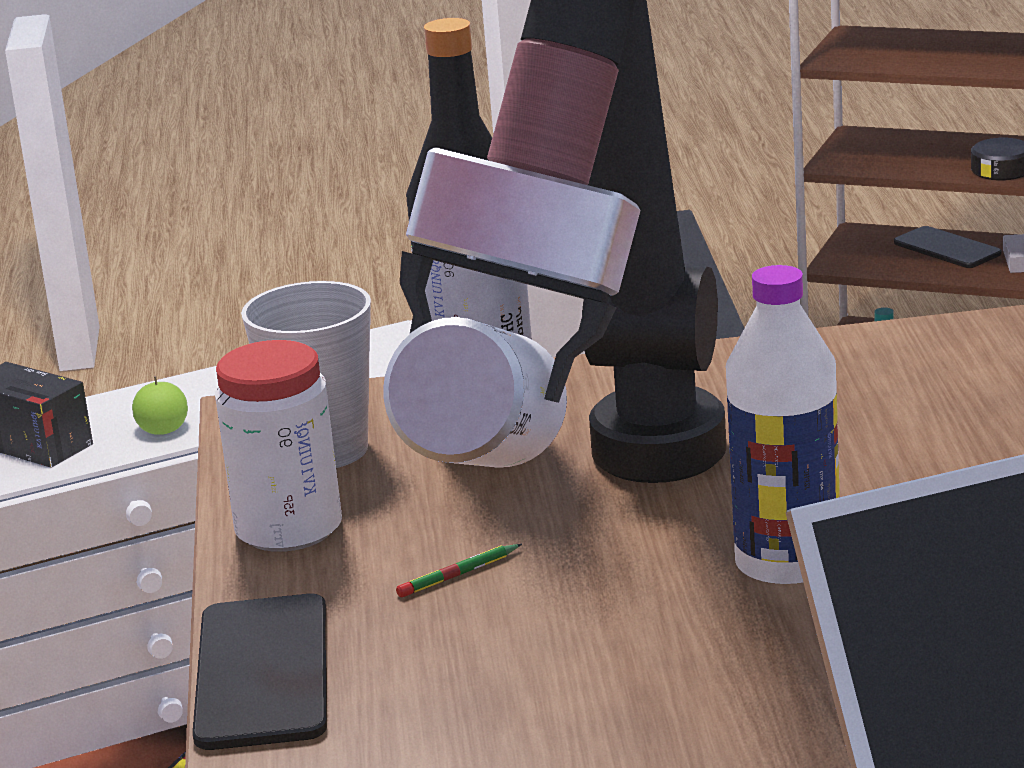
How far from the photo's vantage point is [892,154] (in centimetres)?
365.8

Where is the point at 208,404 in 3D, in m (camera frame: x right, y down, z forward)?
(-0.223, 0.015, 1.876)

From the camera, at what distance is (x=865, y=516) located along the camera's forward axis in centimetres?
126.7

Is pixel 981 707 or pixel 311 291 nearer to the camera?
pixel 981 707

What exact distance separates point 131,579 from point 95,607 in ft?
0.160

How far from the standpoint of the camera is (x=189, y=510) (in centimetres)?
275.7

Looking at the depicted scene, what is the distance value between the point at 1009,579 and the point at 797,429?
0.268 metres

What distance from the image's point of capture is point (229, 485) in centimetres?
165.7

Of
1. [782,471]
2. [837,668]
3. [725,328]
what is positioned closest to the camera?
[837,668]

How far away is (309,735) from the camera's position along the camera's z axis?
1.449 m

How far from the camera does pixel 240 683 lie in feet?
4.913

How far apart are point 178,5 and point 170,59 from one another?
32.7cm

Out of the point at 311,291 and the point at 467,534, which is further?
the point at 311,291

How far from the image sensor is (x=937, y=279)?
362.5cm

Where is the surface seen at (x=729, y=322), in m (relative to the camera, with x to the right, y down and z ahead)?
(0.280, -0.079, 3.282)

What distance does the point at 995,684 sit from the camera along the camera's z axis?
4.160 ft

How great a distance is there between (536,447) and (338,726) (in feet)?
0.722
